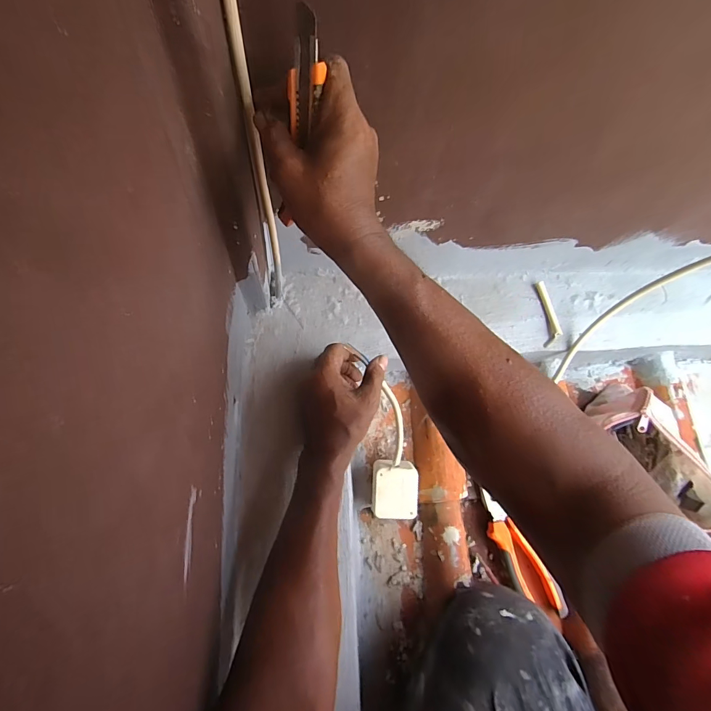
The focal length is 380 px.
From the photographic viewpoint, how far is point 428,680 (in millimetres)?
425

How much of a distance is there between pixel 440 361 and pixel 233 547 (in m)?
0.309

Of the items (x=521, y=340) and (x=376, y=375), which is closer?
(x=376, y=375)

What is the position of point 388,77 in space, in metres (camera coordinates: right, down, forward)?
(0.028, -0.241, 0.319)

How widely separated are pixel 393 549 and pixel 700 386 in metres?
0.573

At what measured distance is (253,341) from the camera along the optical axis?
511mm

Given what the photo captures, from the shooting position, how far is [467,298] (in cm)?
58.7

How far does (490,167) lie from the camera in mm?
422

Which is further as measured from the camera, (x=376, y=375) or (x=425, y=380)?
(x=376, y=375)

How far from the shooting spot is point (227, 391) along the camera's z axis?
0.411 m

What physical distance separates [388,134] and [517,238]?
25.1 cm

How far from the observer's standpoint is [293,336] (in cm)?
52.7

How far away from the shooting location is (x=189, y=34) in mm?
230

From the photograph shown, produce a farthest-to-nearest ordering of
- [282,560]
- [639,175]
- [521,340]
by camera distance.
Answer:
[521,340] > [639,175] > [282,560]

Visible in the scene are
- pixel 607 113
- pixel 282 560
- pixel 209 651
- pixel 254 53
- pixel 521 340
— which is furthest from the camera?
pixel 521 340

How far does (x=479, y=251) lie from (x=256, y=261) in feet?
1.098

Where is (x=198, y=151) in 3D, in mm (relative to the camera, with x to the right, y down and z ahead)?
(-127, -165, 295)

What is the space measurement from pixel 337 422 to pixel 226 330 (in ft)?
0.519

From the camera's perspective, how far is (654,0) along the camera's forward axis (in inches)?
14.25

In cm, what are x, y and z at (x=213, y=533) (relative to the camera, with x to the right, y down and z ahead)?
(-12.9, 15.9, 35.0)

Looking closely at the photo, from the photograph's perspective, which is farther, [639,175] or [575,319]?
[575,319]

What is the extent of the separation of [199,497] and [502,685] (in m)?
0.344

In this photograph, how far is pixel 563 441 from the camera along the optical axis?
0.866 feet
